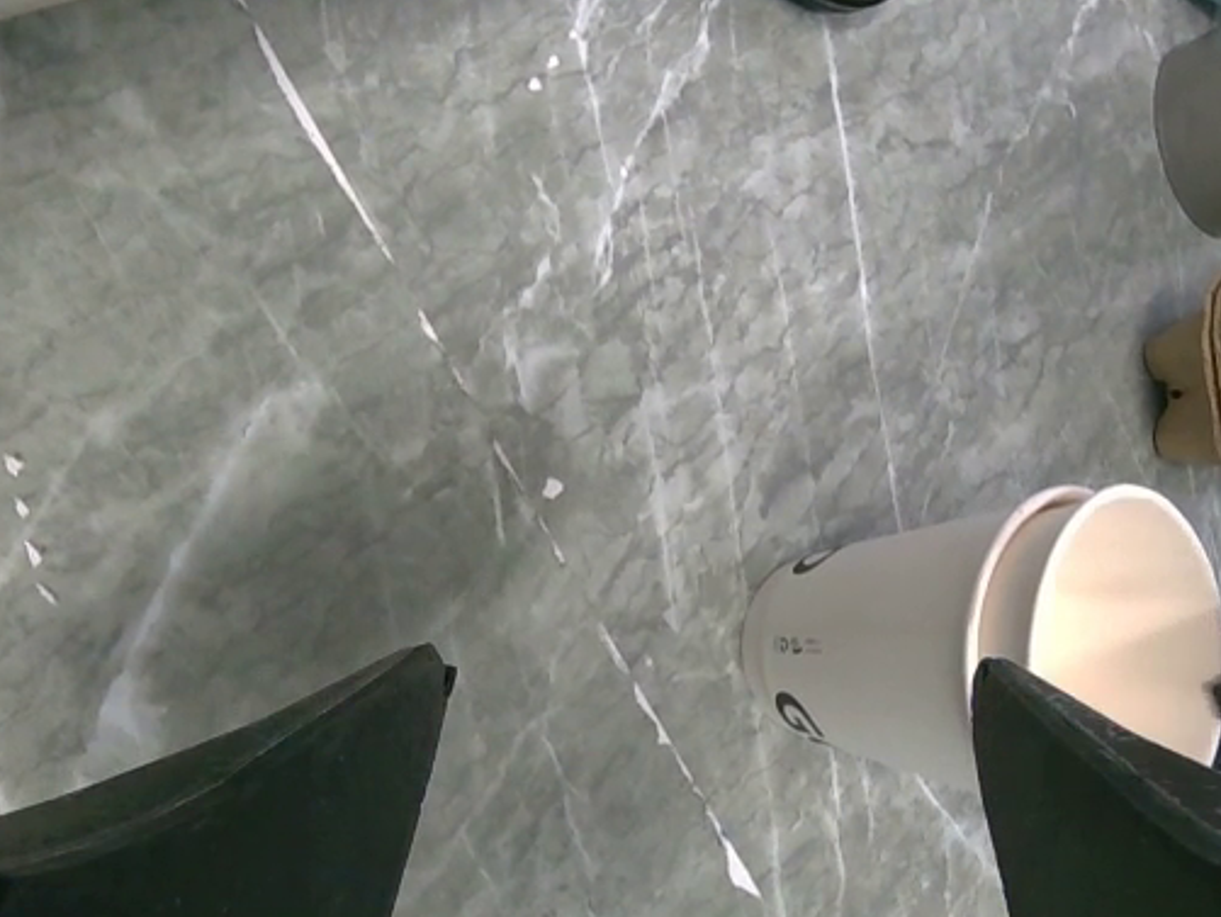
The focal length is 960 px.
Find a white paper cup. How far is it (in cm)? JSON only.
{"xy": [1081, 587], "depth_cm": 25.6}
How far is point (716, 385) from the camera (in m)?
0.319
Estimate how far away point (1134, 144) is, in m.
0.476
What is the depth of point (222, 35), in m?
0.235
